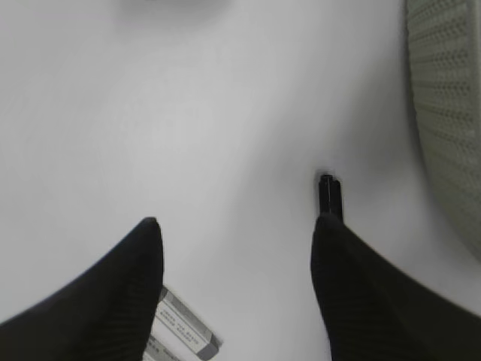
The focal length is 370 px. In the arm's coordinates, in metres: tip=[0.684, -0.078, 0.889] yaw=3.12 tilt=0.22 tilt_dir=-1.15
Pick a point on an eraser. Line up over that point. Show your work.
Eraser: at (188, 323)
Spot straight below the gripper: (251, 165)
Gap right in the image ≈ -0.043 m
Gap up in the image ≈ -0.109 m
Image right, in the arm's axes = (cos(yaw), sin(yaw)) = (cos(3.12), sin(3.12)) = (-1.000, 0.022)
Image up, in the arm's axes = (-sin(yaw), cos(yaw)) = (-0.022, -1.000)
Move = gap right × image right + gap up × image up = -0.043 × (-1.000, 0.022) + (-0.109) × (-0.022, -1.000) = (0.045, 0.108) m
Goal = tip + move = (0.684, -0.078) + (0.045, 0.108) = (0.729, 0.030) m
Length of the move = √(0.045² + 0.108²) = 0.117 m
Lined up to begin with (within 0.02 m)? 0.117 ≥ 0.02, so no
